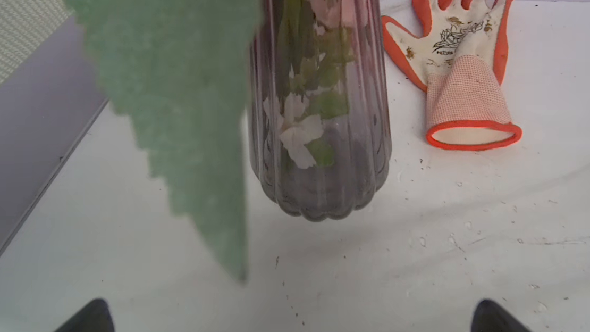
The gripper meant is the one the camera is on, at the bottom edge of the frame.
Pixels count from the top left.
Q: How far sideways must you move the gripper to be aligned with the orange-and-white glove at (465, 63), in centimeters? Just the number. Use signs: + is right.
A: +14.8
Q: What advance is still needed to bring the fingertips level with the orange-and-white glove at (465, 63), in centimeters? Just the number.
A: 23.3
